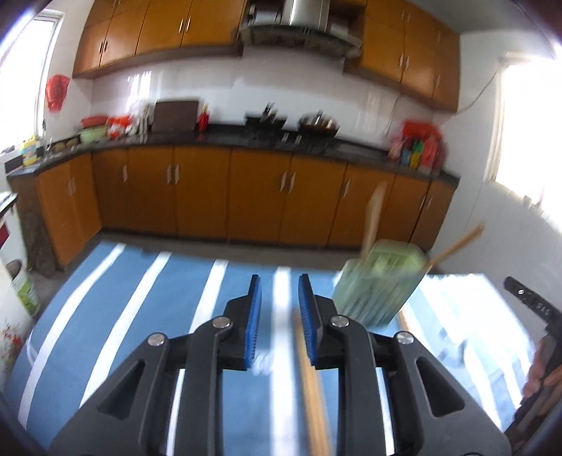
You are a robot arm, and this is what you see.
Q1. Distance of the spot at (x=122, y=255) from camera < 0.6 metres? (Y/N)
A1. Y.

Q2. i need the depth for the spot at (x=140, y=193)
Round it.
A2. 1.3 metres.

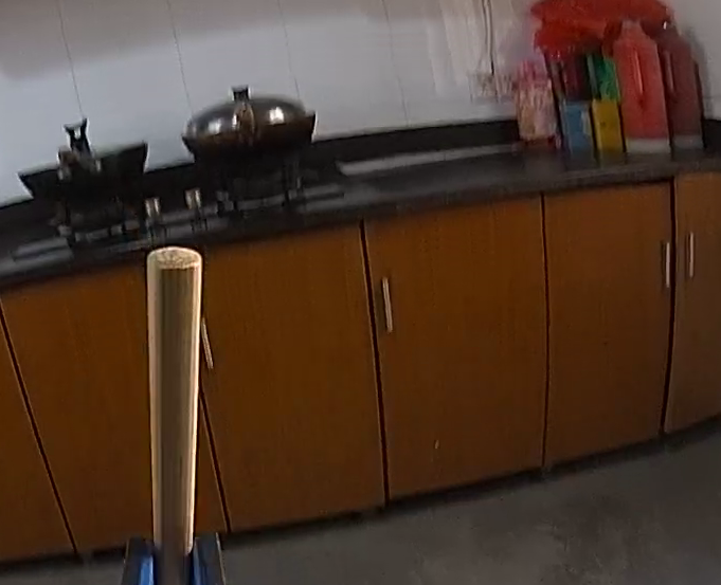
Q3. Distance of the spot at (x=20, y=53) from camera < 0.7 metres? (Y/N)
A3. N.

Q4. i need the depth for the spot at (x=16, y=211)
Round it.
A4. 1.7 metres.

